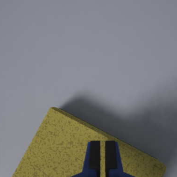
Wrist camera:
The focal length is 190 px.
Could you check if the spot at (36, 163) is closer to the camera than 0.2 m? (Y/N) Y
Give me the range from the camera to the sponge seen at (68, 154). 0.160 m
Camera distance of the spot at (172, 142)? 0.180 m
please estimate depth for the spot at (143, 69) 0.193 m
